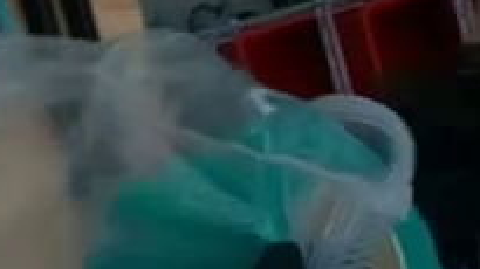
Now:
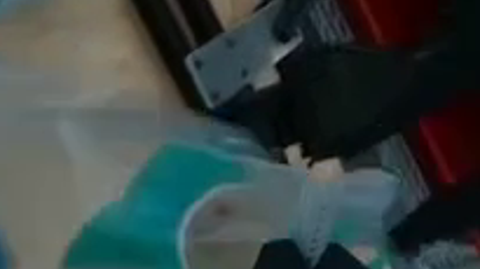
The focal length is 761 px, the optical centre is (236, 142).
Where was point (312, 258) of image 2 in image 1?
on the gripper
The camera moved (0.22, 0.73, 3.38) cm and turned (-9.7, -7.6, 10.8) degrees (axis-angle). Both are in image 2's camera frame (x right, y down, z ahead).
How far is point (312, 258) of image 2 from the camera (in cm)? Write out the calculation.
In image 1: it moves with the camera, so can't triangulate
Estimated depth ~ 9.7 cm
